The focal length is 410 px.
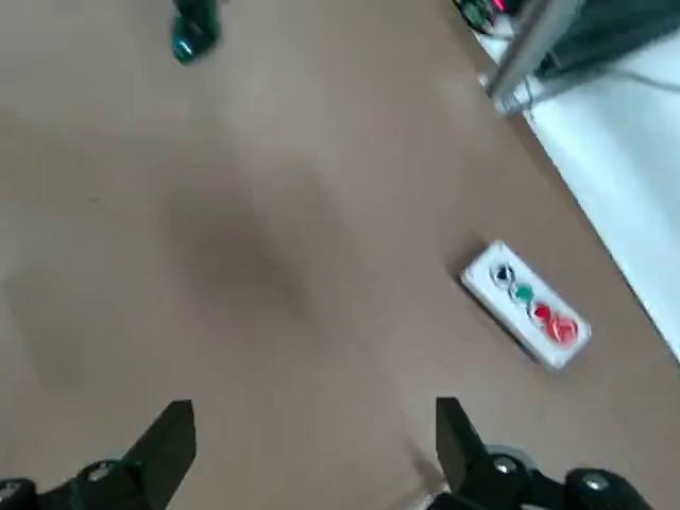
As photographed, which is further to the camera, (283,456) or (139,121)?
(139,121)

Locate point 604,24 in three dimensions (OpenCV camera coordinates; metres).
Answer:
(0.396, -0.350, 0.616)

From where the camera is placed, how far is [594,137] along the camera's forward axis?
0.649m

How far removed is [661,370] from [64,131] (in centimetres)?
99.2

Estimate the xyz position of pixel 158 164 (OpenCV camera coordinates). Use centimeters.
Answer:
(-29.3, -14.9, 65.6)

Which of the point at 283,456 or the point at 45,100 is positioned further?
the point at 45,100

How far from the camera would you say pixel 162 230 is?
0.639 m

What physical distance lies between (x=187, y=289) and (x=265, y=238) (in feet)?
0.460

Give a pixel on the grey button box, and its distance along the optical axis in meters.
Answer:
(524, 302), 0.536 meters

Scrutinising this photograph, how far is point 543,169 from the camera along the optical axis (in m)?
0.641

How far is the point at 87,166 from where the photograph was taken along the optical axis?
0.659 meters

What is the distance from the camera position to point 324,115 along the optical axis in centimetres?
66.3

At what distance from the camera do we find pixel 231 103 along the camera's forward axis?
671 mm

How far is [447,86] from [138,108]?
508 millimetres

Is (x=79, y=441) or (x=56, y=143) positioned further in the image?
(x=56, y=143)

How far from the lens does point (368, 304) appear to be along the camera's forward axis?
0.613 m

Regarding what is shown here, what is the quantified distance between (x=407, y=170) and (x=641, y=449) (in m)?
0.519

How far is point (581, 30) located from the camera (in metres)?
0.612
